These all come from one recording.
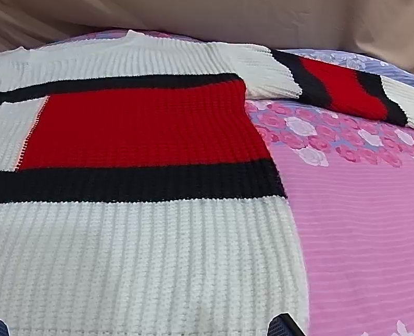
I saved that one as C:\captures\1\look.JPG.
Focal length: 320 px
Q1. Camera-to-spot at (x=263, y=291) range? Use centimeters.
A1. 17.9 cm.

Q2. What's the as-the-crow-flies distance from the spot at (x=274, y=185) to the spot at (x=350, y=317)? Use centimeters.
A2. 11.8 cm.

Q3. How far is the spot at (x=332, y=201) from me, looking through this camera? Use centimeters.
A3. 26.0 cm.

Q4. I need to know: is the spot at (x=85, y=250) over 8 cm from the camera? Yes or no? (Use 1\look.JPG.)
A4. Yes.

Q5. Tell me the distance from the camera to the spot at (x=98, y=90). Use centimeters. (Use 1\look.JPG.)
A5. 36.3 cm.

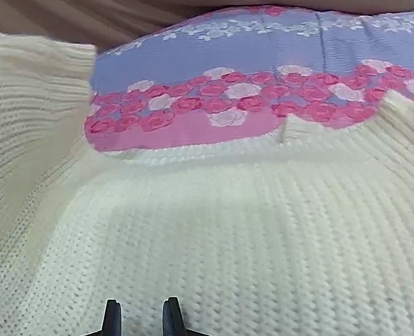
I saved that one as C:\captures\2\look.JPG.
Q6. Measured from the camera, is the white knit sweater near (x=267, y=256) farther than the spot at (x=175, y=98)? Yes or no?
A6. No.

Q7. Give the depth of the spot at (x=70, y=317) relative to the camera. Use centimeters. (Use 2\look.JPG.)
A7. 11.0 cm.

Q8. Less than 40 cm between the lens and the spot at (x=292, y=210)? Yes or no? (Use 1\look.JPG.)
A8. Yes.

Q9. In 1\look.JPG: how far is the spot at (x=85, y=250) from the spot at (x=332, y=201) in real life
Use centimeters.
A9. 19.9 cm.

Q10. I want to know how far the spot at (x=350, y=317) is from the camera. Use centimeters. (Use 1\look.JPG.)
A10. 17.3 cm.

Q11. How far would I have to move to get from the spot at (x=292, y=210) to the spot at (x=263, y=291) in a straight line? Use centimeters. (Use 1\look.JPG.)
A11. 8.2 cm.

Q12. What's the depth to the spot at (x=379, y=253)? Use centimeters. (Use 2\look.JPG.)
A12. 12.0 cm.

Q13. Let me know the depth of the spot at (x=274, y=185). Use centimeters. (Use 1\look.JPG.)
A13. 25.6 cm.

